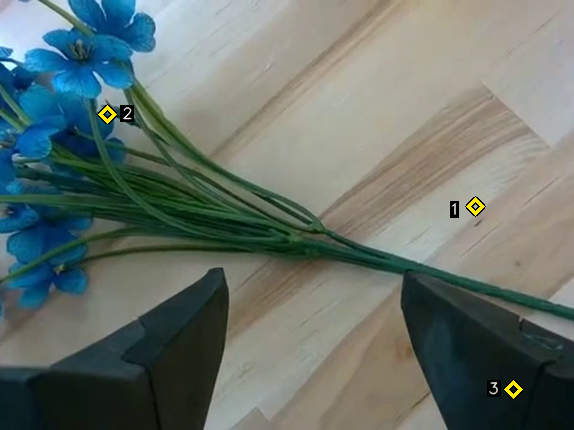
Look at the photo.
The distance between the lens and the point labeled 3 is 6.3 centimeters.
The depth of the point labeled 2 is 18.3 centimeters.
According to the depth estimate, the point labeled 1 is 16.5 centimeters from the camera.
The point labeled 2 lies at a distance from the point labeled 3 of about 18.9 centimeters.
